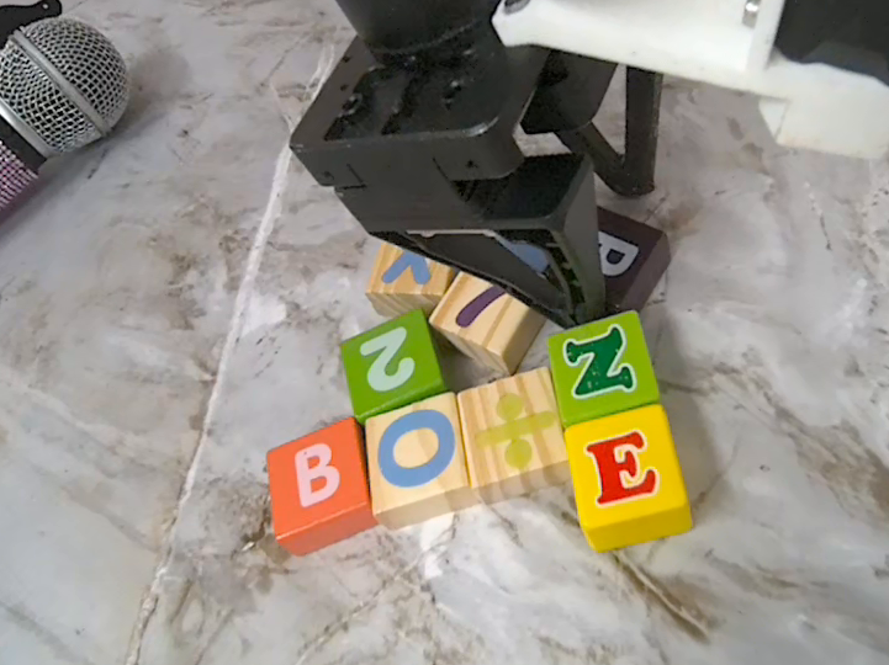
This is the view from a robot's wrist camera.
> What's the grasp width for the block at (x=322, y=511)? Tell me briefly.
0.030 m wide.
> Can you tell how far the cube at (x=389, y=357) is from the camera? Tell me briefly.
Roughly 0.261 m.
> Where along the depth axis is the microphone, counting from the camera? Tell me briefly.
Maybe 0.342 m.
